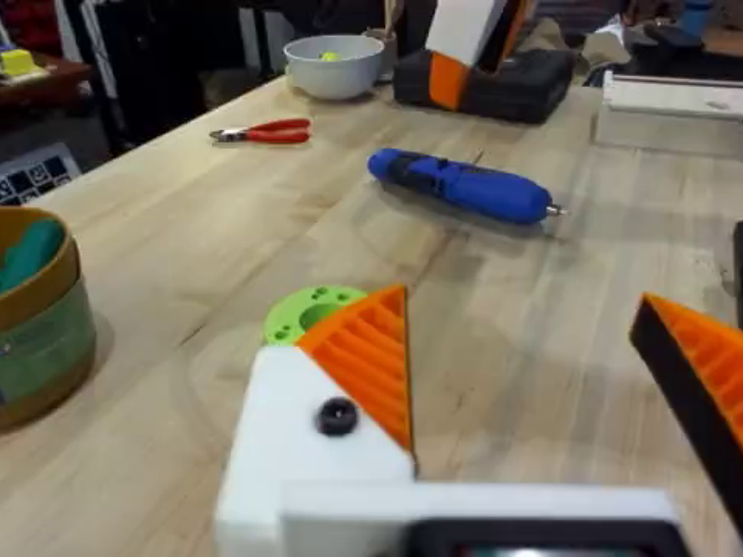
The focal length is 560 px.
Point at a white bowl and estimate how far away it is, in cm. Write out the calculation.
Pixel: (333, 65)
Edge pixels: (287, 67), (381, 67)
Span in pixels = 381 - 287 = 94 px
Actual span ≈ 14.0 cm
Distance = focal length · actual span / span in pixels = 560 · 14.0 / 94 = 83.4 cm
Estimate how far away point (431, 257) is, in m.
0.515
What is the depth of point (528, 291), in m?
0.471
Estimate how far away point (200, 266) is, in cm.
51.1
